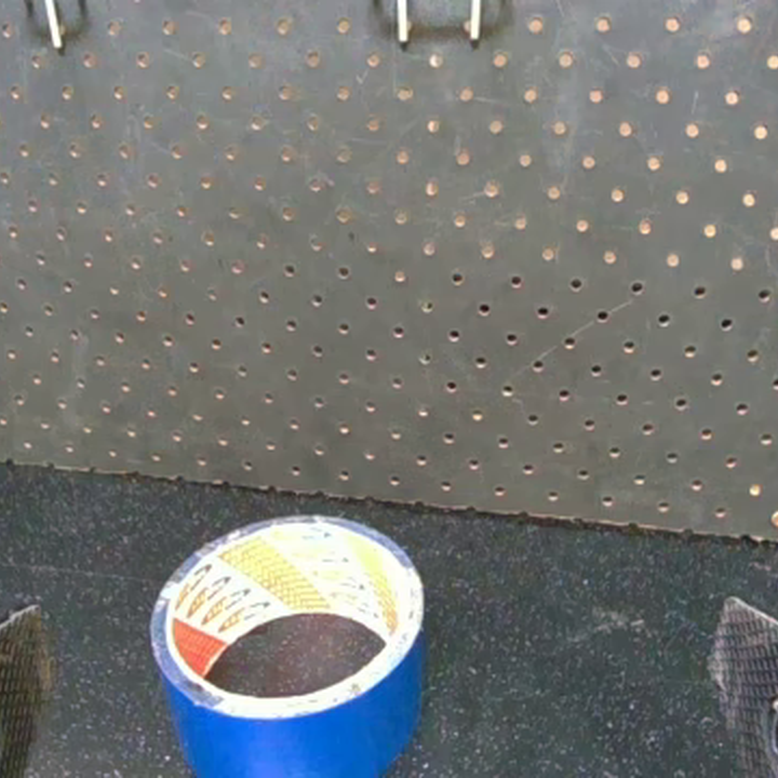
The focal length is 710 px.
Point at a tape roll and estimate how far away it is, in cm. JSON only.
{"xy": [288, 636], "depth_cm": 29.0}
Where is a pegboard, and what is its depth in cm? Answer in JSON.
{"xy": [619, 266], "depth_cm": 29.6}
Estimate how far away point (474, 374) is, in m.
0.326
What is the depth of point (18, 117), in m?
0.324
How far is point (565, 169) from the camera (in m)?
0.286
